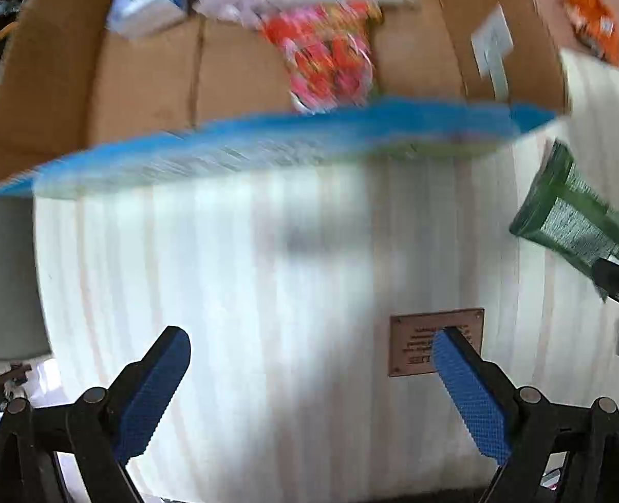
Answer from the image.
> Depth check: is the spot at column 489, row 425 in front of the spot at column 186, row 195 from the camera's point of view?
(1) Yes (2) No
1
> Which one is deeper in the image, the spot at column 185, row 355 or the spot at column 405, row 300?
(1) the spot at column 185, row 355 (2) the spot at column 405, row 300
2
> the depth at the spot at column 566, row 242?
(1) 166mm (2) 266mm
1
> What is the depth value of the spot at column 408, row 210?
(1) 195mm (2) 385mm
1
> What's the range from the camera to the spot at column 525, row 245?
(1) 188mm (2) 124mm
1
